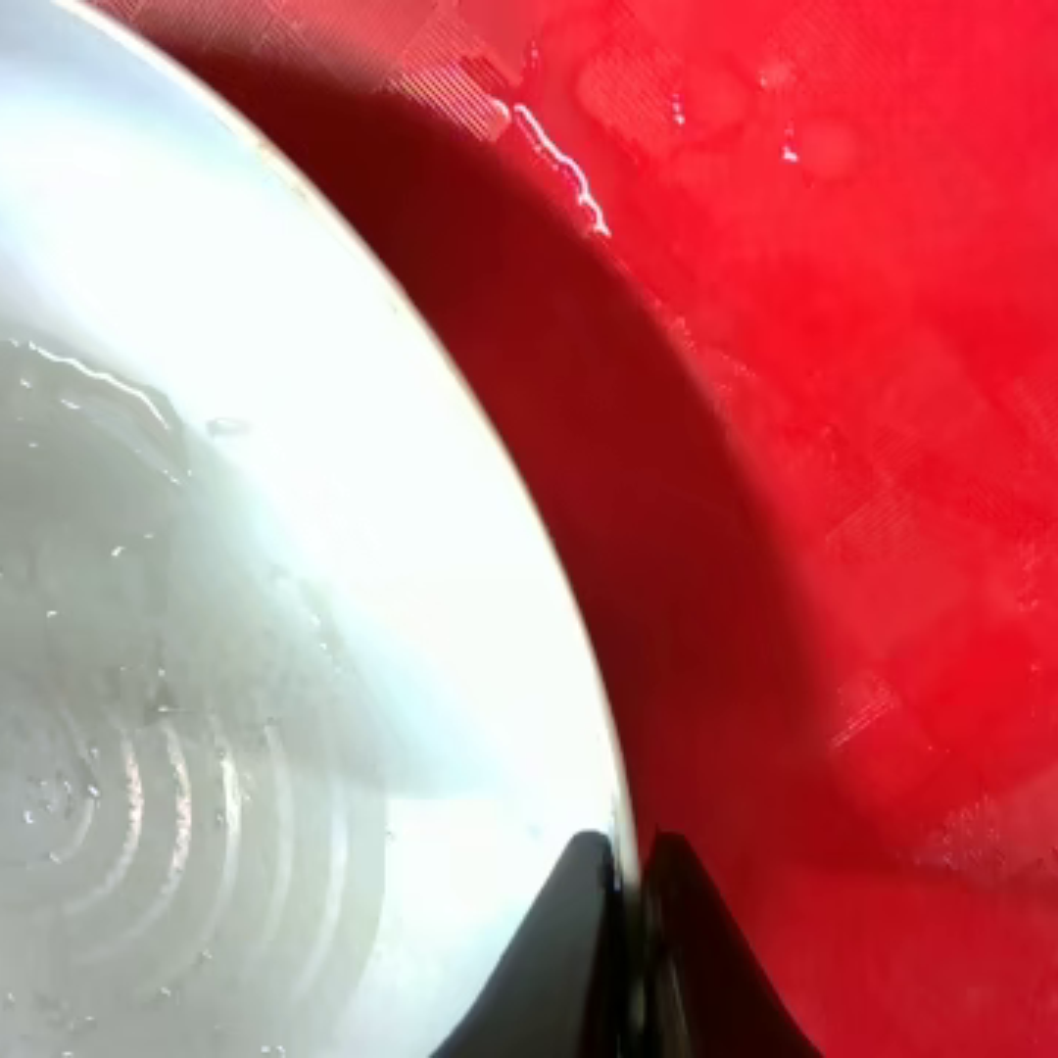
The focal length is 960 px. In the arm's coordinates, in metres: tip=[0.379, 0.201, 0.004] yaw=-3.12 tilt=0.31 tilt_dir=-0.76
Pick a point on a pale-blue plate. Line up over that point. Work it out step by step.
Pale-blue plate: at (80, 648)
Where the gripper would land: (648, 825)
Error right in the picture ≈ -0.067 m
Error up in the picture ≈ 0.016 m
Picture right, in the arm's axes = (cos(yaw), sin(yaw)) = (cos(-3.12), sin(-3.12)) = (-1.000, -0.022)
Picture up, in the arm's axes = (-sin(yaw), cos(yaw)) = (0.022, -1.000)
Move = error right × picture right + error up × picture up = -0.067 × (-1.000, -0.022) + 0.016 × (0.022, -1.000) = (0.067, -0.015) m
New position = tip + move = (0.379, 0.201) + (0.067, -0.015) = (0.446, 0.186) m
Length of the move = √(0.067² + (-0.015)²) = 0.069 m
Lined up before moving (within 0.02 m)? 0.069 ≥ 0.02, so no
